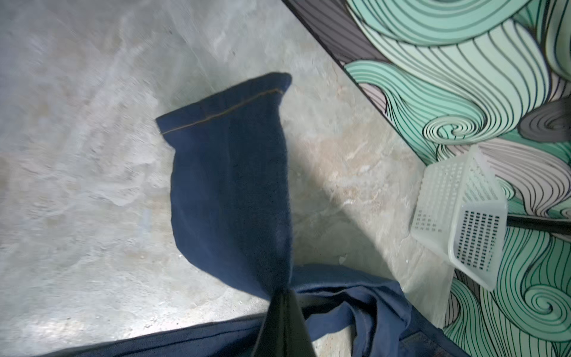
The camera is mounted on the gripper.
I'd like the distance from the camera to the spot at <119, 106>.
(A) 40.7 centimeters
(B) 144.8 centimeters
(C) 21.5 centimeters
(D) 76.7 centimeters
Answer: C
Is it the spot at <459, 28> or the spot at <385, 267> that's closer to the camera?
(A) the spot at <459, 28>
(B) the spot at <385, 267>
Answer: A
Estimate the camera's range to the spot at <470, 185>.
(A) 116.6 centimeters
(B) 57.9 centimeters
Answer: B
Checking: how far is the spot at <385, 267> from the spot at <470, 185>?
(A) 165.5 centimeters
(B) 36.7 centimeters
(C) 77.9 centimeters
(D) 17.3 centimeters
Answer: B
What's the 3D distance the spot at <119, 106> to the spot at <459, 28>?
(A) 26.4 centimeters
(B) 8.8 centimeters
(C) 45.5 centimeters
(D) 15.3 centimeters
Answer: C
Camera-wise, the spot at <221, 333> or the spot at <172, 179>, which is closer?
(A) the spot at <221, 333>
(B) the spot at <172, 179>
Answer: B
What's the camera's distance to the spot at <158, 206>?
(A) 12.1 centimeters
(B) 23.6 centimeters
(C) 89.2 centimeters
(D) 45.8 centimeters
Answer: B
